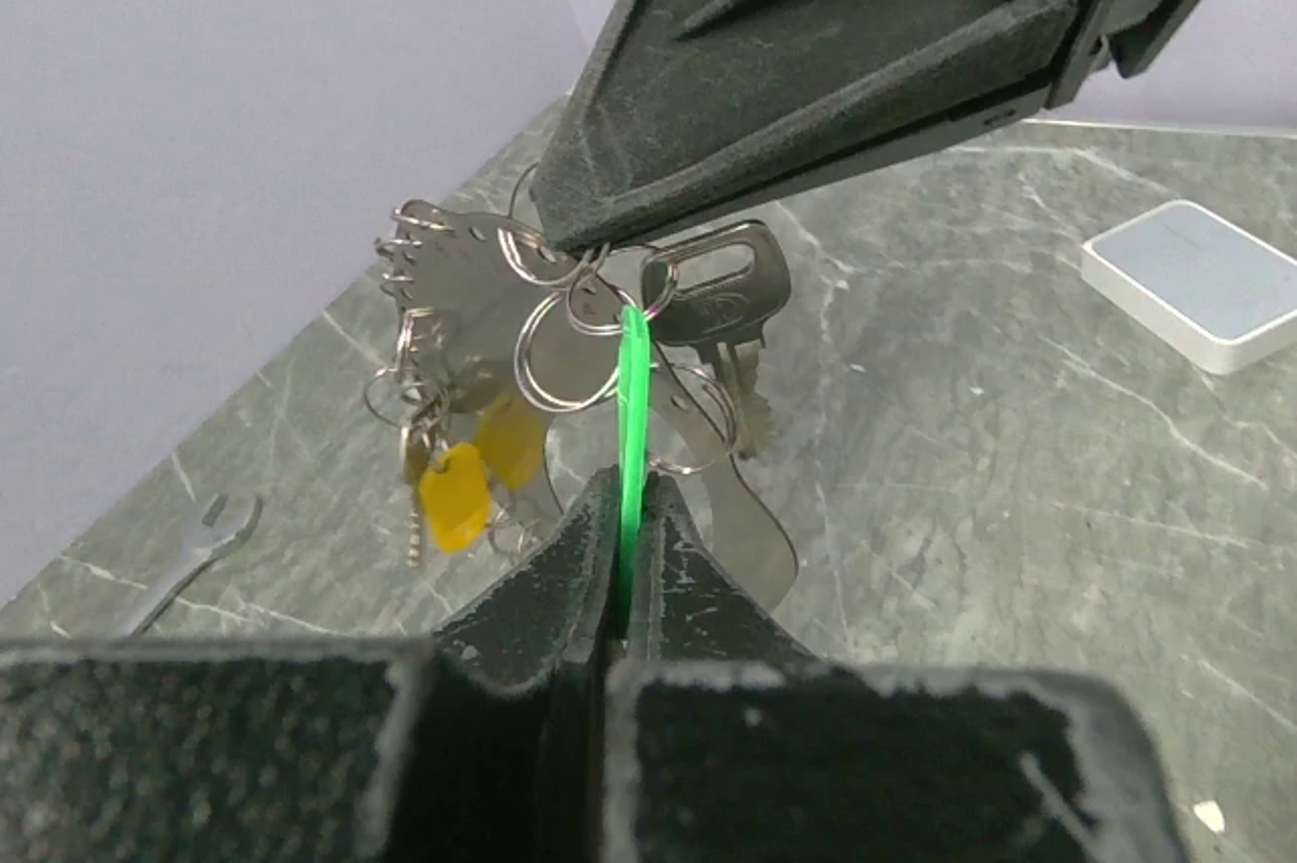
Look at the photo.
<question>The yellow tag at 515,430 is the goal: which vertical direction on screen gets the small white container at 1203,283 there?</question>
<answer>Down.</answer>
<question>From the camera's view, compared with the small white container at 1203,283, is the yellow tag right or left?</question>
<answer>Left.</answer>
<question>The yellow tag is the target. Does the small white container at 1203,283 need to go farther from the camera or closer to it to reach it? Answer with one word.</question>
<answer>Closer.</answer>
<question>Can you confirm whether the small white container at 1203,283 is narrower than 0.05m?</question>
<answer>No.</answer>
